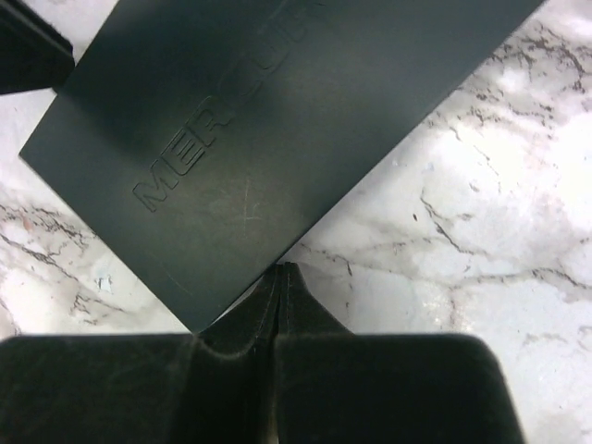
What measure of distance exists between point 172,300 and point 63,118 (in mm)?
78

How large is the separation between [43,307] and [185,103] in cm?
14.1

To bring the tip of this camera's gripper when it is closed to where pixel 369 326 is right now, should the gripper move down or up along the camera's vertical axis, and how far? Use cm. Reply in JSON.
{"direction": "down", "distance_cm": 2.2}

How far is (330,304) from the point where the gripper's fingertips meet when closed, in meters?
0.02

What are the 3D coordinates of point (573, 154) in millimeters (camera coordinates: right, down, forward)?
(95, -24, 123)

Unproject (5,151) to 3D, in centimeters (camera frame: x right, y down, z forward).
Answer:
(-14.1, -3.5, 17.3)

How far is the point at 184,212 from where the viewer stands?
129 mm

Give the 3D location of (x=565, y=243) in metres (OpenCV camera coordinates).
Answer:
(0.096, 0.007, 0.129)

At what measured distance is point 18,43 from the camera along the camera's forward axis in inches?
4.11

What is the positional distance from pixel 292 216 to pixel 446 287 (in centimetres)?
6.8

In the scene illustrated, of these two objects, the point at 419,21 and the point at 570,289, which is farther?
the point at 570,289

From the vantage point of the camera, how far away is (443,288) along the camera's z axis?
141 mm

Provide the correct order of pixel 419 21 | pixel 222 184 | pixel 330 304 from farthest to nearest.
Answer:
1. pixel 330 304
2. pixel 222 184
3. pixel 419 21

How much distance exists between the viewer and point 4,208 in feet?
0.59

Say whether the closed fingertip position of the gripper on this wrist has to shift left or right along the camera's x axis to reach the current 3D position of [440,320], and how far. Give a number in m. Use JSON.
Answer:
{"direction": "right", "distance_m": 0.062}

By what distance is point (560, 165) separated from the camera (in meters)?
0.12

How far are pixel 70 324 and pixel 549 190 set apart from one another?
0.22m

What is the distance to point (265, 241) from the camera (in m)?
0.12

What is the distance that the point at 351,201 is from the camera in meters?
0.14

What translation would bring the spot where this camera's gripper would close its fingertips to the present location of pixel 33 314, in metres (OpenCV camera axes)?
(-0.132, 0.028, 0.038)

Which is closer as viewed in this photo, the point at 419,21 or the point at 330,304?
the point at 419,21

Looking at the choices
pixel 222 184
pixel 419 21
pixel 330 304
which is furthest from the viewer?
pixel 330 304

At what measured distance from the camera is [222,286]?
0.13 meters

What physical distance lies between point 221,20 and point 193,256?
7.9cm

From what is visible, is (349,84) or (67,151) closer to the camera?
(349,84)

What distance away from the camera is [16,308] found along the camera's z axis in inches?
7.43

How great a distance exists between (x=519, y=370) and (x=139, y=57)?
0.592ft
